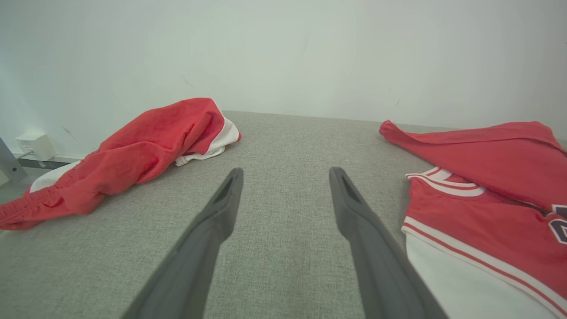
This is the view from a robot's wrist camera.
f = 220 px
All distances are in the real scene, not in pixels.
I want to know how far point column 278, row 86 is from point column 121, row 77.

approximately 0.450 m

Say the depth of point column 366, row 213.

approximately 0.078 m

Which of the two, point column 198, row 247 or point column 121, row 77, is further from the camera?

point column 121, row 77

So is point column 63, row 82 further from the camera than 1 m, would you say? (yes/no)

no

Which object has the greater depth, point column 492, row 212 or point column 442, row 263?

point column 492, row 212

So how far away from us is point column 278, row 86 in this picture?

approximately 0.576 m

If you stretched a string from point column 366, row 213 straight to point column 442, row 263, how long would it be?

approximately 0.163 m

